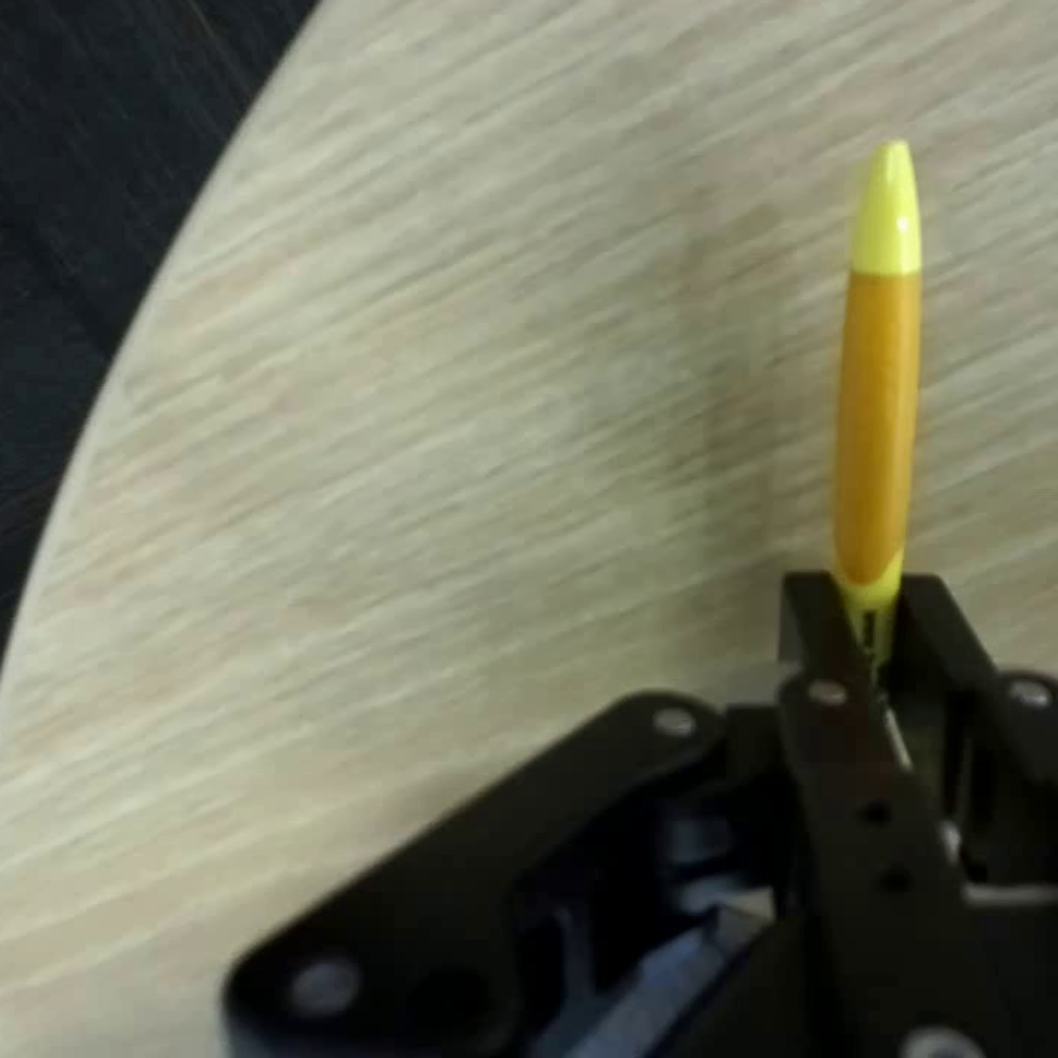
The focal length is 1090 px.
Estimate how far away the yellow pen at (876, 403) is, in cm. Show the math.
True size ≈ 1.0 cm
Edges: (840, 401), (916, 406)
Size in the image = sqrt((916 - 840)^2 + (406 - 401)^2) = 76 px
Distance from the camera = focal length * true size / size in the image = 1090 * 1.0 / 76 = 14.3 cm
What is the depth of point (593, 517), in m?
0.179
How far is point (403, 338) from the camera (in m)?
0.164
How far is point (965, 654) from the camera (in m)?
0.140
